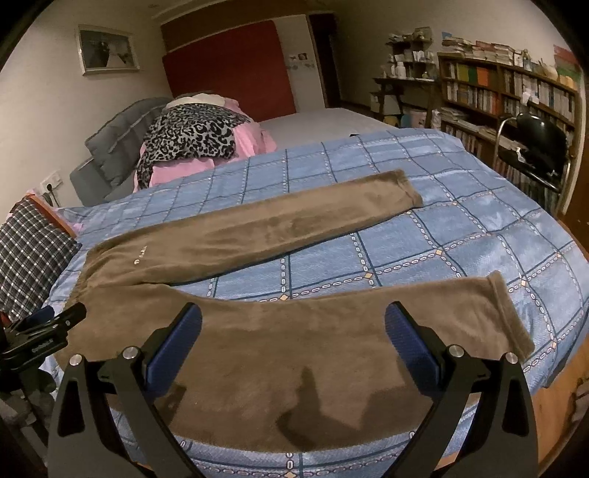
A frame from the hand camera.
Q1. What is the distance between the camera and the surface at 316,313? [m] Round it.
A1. 0.28 m.

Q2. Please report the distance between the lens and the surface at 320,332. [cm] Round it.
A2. 26 cm.

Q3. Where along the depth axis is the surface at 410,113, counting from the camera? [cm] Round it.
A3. 241 cm.

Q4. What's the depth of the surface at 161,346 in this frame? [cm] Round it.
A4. 7 cm.

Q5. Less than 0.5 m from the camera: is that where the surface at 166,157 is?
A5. No.

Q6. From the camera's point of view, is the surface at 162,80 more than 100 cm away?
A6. Yes.

